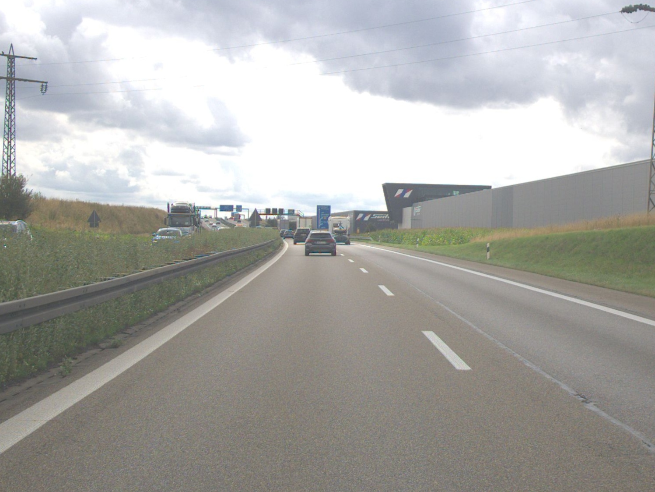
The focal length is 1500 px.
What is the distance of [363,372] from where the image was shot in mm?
15946

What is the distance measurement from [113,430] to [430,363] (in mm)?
6223

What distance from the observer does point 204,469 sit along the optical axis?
953 cm

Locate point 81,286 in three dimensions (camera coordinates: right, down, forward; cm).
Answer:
(-311, 51, 1902)

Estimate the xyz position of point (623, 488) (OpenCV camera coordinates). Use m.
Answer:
(1.75, 1.43, 8.86)

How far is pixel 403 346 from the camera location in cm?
1930

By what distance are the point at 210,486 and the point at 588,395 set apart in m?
5.86

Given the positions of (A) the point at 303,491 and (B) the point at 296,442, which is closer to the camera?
(A) the point at 303,491

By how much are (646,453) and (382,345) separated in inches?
363

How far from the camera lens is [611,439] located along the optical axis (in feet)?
35.6

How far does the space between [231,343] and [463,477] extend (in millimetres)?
10432

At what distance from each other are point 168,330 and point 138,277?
235cm

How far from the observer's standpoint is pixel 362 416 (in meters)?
12.1

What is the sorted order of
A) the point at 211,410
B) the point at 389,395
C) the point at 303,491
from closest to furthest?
the point at 303,491 < the point at 211,410 < the point at 389,395

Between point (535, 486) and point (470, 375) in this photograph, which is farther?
point (470, 375)

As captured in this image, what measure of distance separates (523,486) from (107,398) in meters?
5.49

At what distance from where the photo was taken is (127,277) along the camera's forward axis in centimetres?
2317

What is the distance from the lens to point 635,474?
944 cm

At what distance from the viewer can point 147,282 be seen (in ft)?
79.5

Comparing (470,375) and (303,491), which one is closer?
(303,491)

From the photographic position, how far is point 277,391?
1411 cm

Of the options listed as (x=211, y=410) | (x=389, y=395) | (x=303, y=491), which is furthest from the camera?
(x=389, y=395)

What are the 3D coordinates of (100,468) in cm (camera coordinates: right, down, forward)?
(-143, 139, 945)
